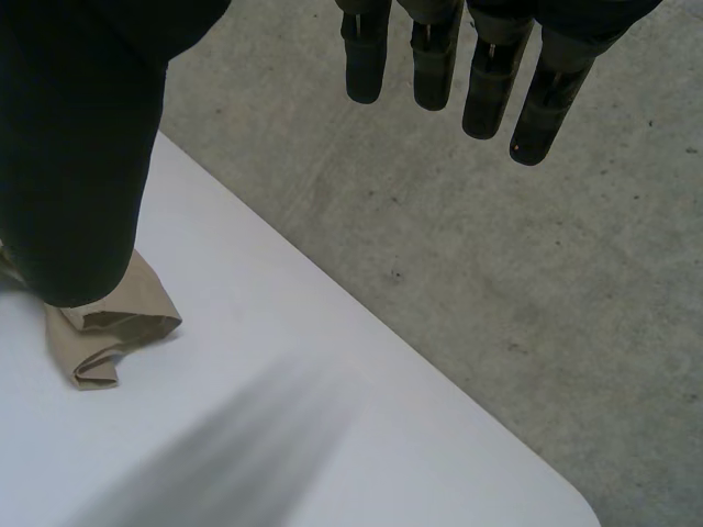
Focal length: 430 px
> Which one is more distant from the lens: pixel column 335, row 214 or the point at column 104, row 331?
Pixel column 335, row 214.
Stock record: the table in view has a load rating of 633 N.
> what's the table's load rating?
The table's load rating is 633 N.
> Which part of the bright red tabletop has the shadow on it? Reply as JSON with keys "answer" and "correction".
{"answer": "the lower part of the tabletop in the image", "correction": "the tabletop is white, not bright red"}
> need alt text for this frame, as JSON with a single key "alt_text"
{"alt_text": "Dark robot fingers above a white table with a crumpled tan item on it, next to a grey concrete floor"}
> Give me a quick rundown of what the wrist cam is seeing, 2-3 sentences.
The camera looks down past dark robot fingers at a smooth white tabletop, with a grey concrete floor beyond its edge. A crumpled tan piece of cloth or paper lies on the left side of the table, partly hidden by a dark rounded part of the hand. A soft shadow falls across the lower part of the tabletop.
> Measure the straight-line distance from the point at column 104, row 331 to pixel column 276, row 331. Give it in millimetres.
~216 mm.
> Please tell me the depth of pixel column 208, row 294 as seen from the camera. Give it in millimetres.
~493 mm.
